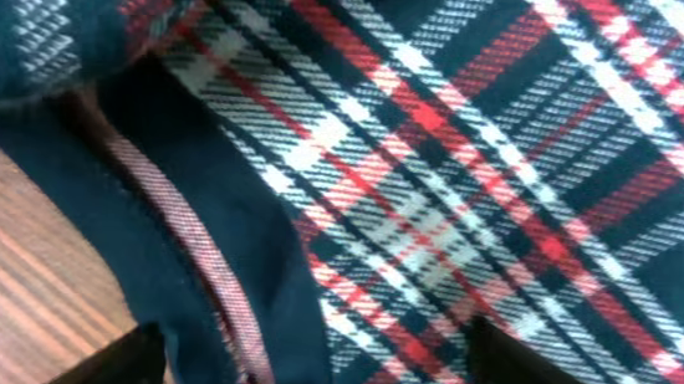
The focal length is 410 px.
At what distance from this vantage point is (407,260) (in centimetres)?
9.7

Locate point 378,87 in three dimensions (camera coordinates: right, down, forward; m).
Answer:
(0.008, -0.023, 0.089)

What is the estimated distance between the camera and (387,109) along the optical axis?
0.090 m

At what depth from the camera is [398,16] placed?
0.279 feet

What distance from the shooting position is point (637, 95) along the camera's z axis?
0.085 meters

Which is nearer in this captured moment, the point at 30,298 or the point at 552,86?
the point at 552,86

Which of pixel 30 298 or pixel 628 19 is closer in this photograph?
pixel 628 19

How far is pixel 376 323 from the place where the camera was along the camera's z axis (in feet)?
0.323

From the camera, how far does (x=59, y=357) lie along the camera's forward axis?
4.42 inches

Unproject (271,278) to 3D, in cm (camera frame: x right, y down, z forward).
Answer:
(-1.7, 2.1, 9.6)

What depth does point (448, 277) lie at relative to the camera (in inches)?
3.85

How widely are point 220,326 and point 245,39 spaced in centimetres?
6.8

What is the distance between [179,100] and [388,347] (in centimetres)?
7.6

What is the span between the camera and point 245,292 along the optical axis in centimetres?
9.5

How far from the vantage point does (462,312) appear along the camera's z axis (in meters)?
0.099

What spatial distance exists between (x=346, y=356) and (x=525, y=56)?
0.259 feet

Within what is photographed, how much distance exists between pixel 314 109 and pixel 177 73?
31mm

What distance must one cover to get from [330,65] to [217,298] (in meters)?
0.061

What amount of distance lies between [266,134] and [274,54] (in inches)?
0.68

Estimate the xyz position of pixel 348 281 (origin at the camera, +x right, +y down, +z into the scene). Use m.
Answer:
(0.002, 0.022, 0.098)
